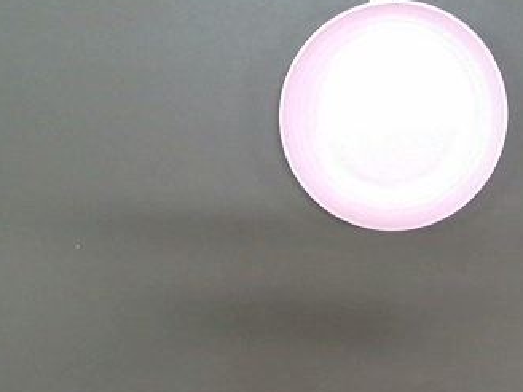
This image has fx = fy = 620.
Question: how wide the pink plate seen at column 393, row 96 is (cm)?
Answer: 19.7 cm

